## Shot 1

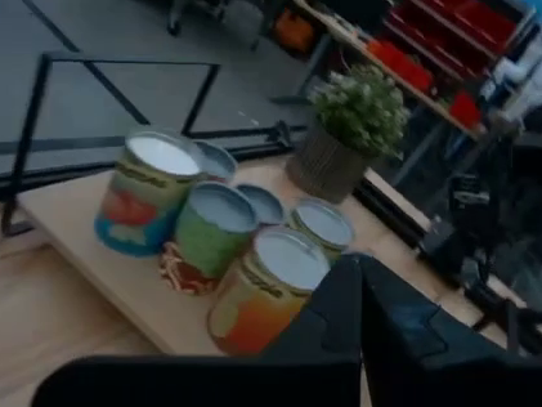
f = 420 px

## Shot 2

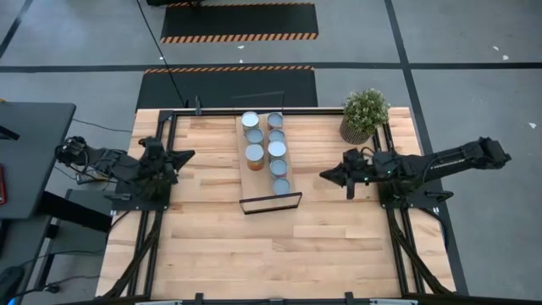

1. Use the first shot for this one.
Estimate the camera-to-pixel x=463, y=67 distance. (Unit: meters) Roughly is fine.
around 3.6 m
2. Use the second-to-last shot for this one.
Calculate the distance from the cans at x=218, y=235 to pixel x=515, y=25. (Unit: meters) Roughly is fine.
around 4.0 m
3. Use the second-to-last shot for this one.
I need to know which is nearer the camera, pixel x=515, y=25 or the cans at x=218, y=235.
the cans at x=218, y=235
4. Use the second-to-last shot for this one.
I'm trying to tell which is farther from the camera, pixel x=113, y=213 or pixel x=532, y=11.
pixel x=532, y=11
